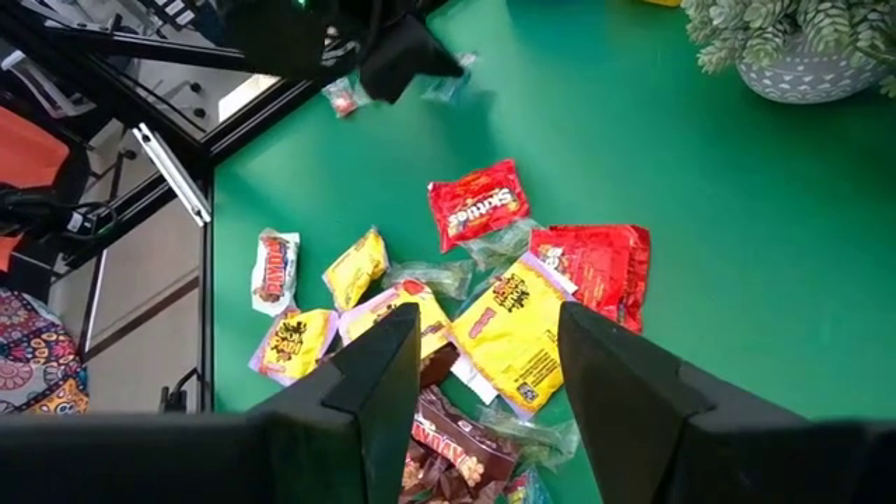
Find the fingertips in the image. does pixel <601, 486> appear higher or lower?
Lower
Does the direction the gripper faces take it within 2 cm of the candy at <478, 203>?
No
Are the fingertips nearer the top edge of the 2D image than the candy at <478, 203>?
No
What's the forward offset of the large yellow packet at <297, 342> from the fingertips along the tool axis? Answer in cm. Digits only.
24.0
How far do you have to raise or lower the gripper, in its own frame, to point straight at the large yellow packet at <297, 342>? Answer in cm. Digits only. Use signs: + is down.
14.9
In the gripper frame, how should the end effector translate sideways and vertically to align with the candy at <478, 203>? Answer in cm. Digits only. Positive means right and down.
1.3, 4.1
